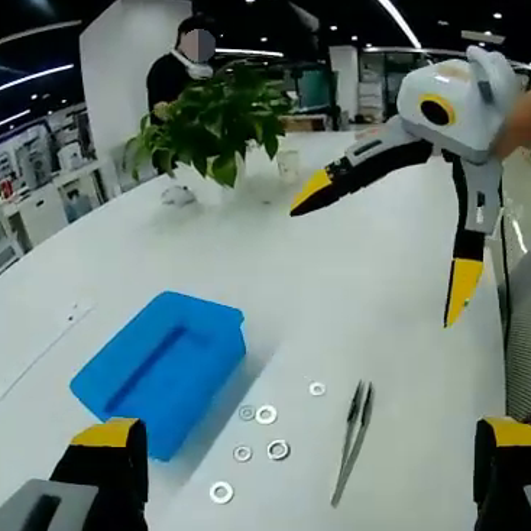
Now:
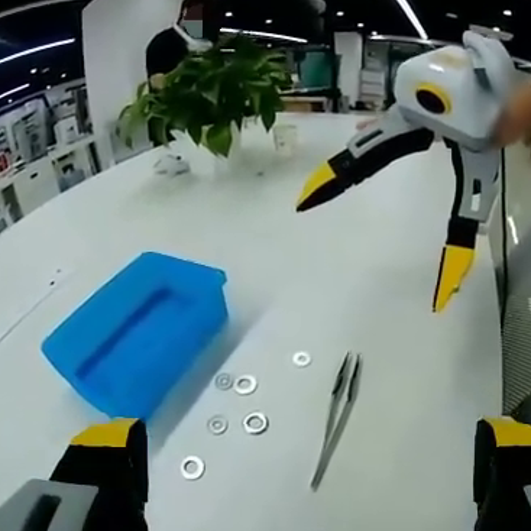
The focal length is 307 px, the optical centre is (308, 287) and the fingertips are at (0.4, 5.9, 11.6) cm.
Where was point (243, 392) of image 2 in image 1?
[265, 422]
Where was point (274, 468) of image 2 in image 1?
[296, 489]
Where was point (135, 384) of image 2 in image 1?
[161, 417]
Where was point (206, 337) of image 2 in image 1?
[226, 373]
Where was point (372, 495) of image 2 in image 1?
[387, 509]
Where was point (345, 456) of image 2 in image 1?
[361, 475]
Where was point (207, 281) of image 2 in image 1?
[225, 320]
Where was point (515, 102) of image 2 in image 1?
[516, 113]
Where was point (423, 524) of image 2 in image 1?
out of view
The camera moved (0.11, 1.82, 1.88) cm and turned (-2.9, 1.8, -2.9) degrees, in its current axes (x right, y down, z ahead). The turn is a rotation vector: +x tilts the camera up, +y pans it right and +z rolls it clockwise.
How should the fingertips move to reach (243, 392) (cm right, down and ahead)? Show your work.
Match in image 1: (265, 422)
Lens distortion: too large to triangulate
Depth ≈ 23.5 cm
Right of the camera ≈ -5.2 cm
Down from the camera ≈ 8.6 cm
From the fingertips = (right, down, depth) - fingertips = (-5.2, 8.6, 23.5) - (0.4, 5.9, 11.6) = (-5.6, 2.7, 11.9) cm
Would closing now pinch that exact spot? no
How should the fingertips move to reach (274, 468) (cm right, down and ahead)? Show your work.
Match in image 1: (296, 489)
Lens distortion: too large to triangulate
Depth ≈ 18.6 cm
Right of the camera ≈ -2.4 cm
Down from the camera ≈ 12.6 cm
From the fingertips = (right, down, depth) - fingertips = (-2.4, 12.6, 18.6) - (0.4, 5.9, 11.6) = (-2.8, 6.7, 7.0) cm
Would closing now pinch that exact spot? no
